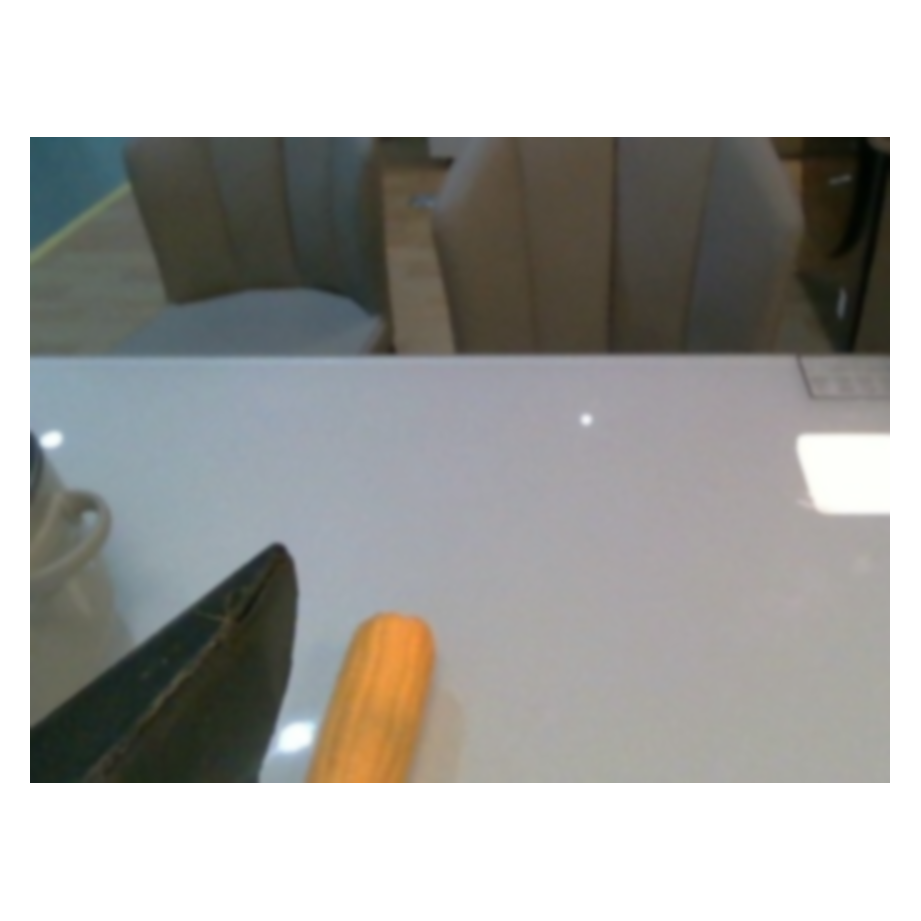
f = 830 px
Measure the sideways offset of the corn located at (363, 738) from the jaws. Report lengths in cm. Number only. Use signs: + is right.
-10.9
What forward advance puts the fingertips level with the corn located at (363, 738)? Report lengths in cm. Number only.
19.2
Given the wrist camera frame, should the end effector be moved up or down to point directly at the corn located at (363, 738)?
down
